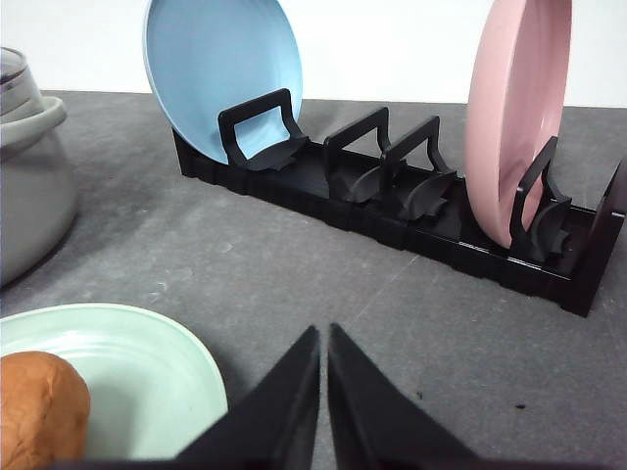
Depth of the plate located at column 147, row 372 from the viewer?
Approximately 25.6 centimetres.

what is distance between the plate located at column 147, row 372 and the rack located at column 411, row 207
Around 23.6 centimetres.

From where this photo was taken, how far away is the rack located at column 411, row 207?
37.5 centimetres, roughly.

